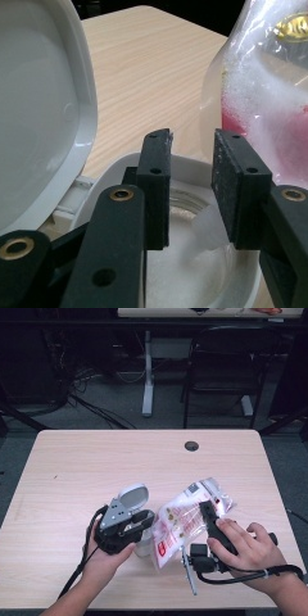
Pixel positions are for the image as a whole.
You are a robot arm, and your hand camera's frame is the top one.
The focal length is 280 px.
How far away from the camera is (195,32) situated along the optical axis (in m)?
0.503

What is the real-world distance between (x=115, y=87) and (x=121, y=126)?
0.258 ft

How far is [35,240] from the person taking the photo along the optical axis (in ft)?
0.206

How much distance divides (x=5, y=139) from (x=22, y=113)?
11 mm

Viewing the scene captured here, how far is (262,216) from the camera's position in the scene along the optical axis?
0.078m

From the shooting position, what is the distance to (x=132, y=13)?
0.553 metres

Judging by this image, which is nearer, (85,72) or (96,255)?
(96,255)

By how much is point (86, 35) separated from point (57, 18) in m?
0.409

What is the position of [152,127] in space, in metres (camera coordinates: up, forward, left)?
(0.029, 0.313, 0.001)

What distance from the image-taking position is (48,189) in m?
0.118

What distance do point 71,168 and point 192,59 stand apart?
0.352 metres

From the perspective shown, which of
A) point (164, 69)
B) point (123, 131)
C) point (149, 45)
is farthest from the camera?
point (149, 45)

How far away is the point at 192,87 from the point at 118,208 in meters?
0.324

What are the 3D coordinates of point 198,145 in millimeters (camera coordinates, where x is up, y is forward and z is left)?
(9, 293, -47)

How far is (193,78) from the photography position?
1.279ft

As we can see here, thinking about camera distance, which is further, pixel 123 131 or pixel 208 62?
pixel 208 62

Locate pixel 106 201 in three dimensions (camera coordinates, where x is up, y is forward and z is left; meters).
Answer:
(-0.012, 0.073, 0.012)

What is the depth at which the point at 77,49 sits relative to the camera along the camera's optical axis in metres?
0.114

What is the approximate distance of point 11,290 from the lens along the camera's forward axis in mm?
50

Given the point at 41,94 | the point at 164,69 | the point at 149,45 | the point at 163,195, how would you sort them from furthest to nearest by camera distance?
the point at 149,45
the point at 164,69
the point at 41,94
the point at 163,195

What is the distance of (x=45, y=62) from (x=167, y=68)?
31.7 centimetres

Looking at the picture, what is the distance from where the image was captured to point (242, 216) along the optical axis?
7.9 centimetres
